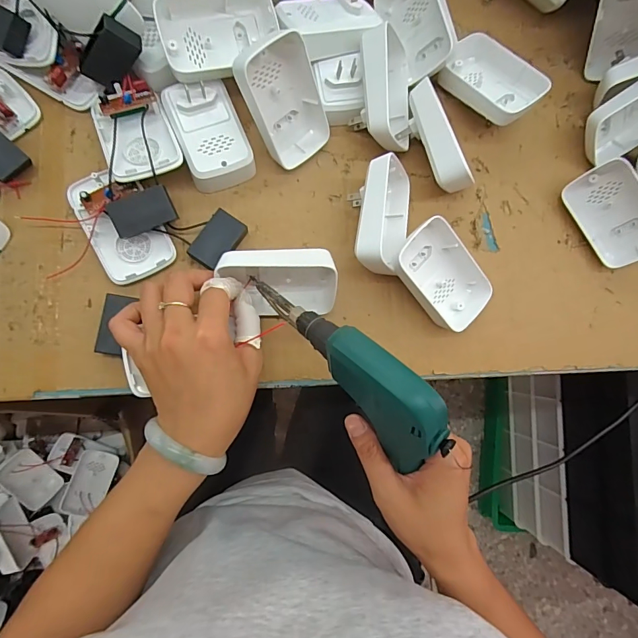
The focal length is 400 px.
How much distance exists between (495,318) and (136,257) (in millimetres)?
331

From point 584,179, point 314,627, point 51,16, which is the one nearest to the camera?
point 314,627

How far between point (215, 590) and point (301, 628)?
0.178ft

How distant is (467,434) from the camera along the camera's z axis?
115.7cm

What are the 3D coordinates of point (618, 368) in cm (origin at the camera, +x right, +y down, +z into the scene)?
(29.8, 5.0, 40.2)

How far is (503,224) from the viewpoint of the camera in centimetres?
39.9

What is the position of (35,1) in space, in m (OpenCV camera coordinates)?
(-0.219, -0.245, 0.312)

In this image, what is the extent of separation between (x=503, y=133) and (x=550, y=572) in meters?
1.28

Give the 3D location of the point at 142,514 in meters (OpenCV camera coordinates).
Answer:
(-0.124, 0.138, 0.285)

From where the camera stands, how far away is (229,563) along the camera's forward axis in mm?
264

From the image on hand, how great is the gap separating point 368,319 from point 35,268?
28.6 cm

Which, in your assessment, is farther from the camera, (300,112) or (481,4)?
(481,4)

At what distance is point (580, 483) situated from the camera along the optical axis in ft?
2.75

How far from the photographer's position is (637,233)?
15.36 inches

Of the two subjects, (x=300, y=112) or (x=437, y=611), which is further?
(x=300, y=112)

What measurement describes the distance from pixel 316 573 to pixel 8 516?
1.908ft

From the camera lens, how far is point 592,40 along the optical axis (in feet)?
1.30

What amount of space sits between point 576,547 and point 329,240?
91.0cm

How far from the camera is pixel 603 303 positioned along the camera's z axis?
405 millimetres

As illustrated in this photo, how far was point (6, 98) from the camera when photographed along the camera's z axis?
335mm

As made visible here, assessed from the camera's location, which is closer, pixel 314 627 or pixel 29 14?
pixel 314 627

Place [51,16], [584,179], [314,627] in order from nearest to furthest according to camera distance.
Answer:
[314,627] < [51,16] < [584,179]

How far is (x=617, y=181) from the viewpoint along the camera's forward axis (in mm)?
385
